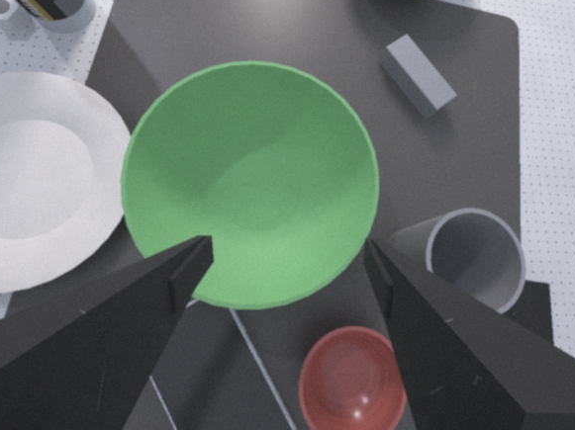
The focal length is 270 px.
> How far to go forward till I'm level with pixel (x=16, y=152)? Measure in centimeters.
10.1
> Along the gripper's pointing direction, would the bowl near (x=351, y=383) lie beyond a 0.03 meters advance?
Yes.
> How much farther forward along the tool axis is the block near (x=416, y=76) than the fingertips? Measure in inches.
6.5
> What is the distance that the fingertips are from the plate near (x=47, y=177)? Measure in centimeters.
22.9
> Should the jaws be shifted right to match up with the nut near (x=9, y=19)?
No.
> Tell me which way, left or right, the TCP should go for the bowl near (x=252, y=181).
left
